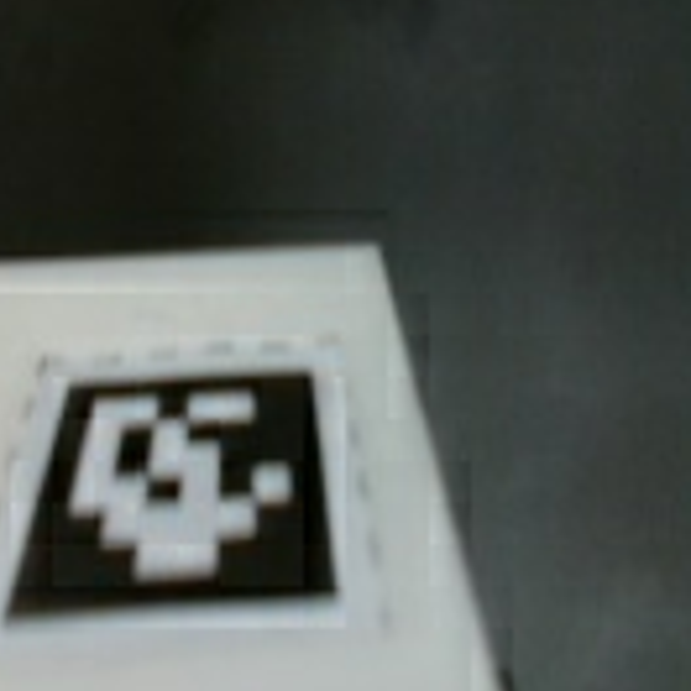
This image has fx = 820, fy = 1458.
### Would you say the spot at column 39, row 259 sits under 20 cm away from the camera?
Yes

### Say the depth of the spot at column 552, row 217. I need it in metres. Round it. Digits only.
0.14

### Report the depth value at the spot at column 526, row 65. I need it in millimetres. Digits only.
133

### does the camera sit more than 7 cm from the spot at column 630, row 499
Yes

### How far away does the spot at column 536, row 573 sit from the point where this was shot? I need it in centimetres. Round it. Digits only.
15

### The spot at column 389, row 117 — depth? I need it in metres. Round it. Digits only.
0.13

